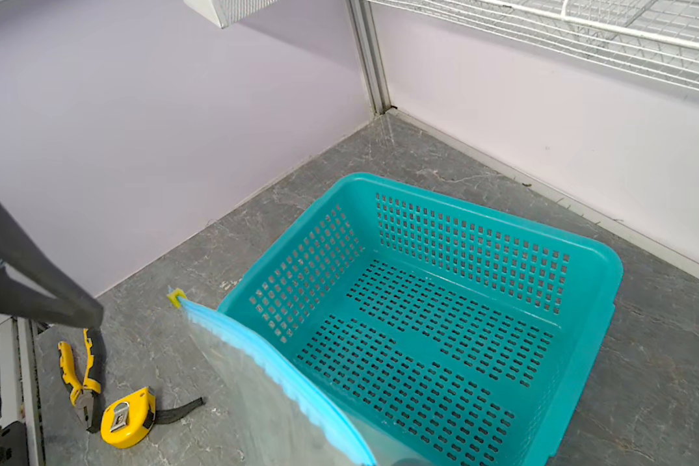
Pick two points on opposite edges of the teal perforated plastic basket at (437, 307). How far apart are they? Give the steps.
True size ≈ 26.0 cm
Edge pixels: (362, 418), (513, 216)
Size in the image = sqrt((513 - 362)^2 + (418 - 216)^2) = 252 px
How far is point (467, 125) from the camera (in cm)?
74.8
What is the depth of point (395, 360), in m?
0.509
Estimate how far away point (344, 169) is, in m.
0.786
